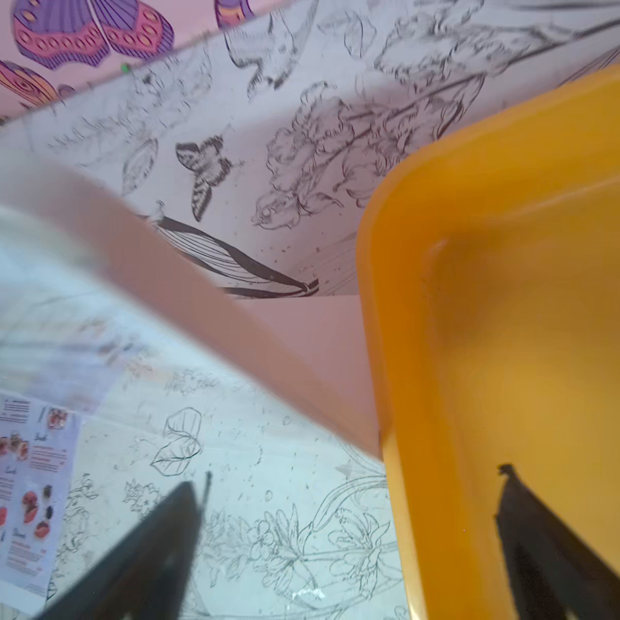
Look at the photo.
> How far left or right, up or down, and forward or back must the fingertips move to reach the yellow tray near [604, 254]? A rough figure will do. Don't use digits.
right by fourteen centimetres, up by two centimetres, forward by thirteen centimetres
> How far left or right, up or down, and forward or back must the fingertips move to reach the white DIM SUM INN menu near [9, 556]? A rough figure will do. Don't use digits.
left by thirty-one centimetres, down by twenty-five centimetres, forward by twelve centimetres
